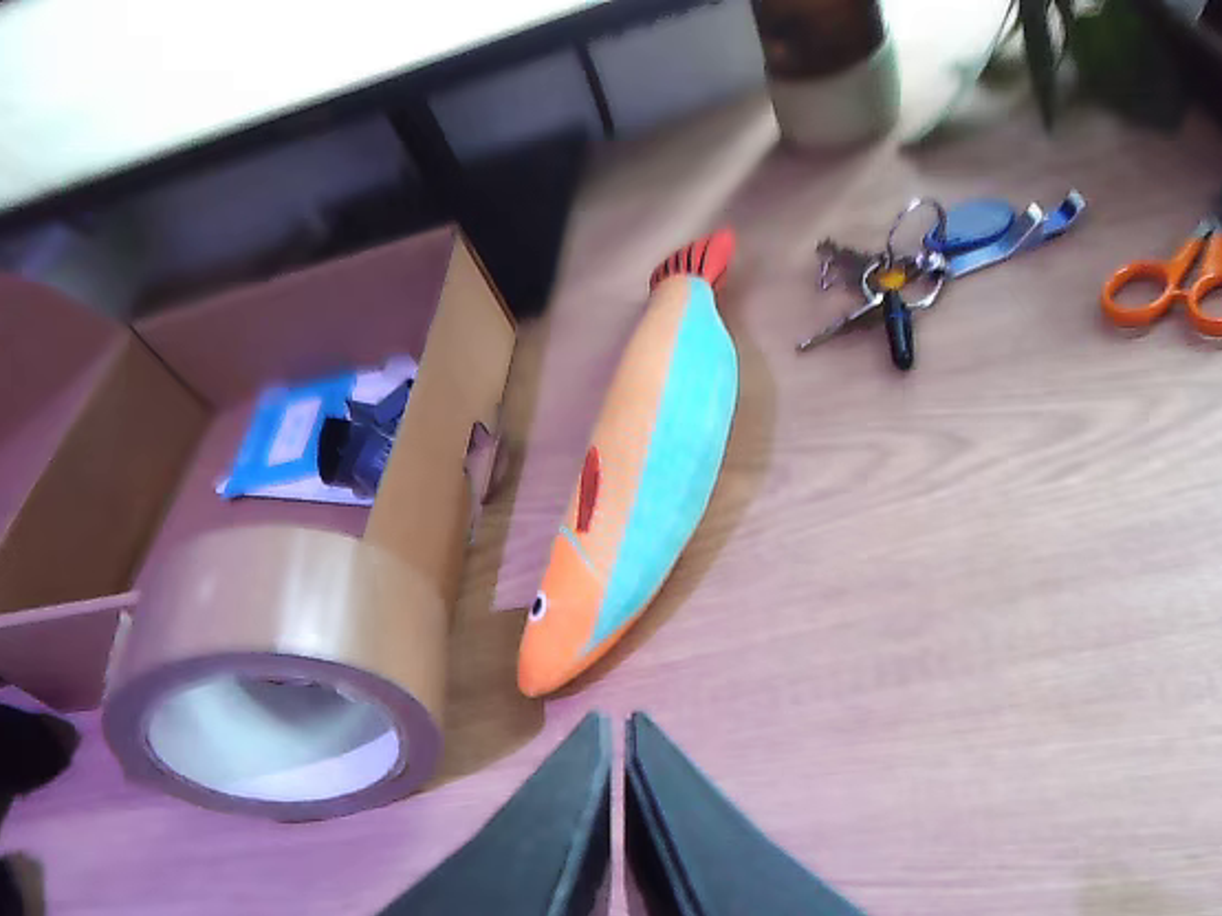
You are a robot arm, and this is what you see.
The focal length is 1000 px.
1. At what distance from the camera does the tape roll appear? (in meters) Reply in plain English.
About 0.303 meters from the camera.
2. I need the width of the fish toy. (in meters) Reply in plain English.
roughly 0.049 meters
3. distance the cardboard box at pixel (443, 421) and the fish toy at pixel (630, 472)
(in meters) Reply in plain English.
Somewhere around 0.111 meters.
